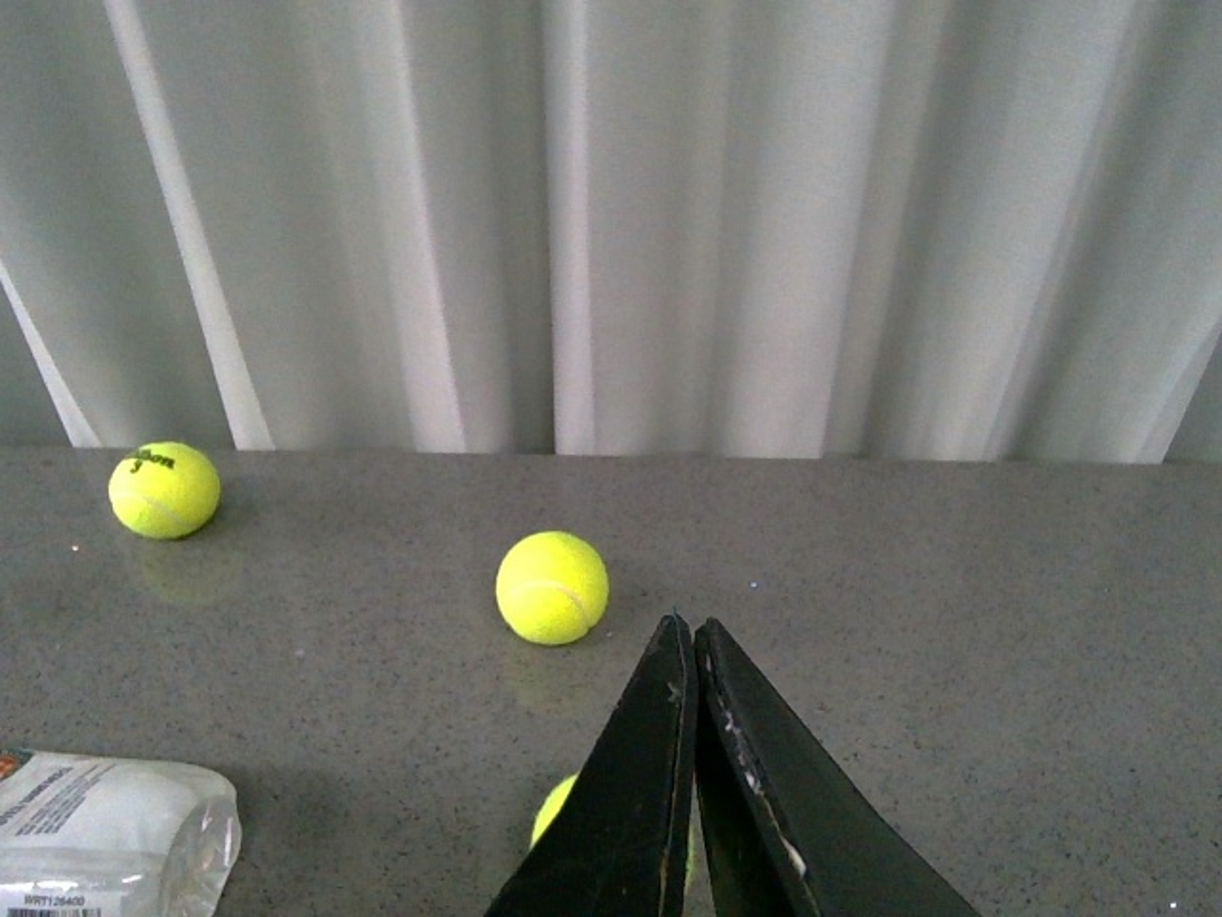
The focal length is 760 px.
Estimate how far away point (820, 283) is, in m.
0.575
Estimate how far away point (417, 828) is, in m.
0.363
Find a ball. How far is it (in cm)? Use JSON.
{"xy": [163, 486], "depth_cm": 51.9}
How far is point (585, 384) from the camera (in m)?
0.625
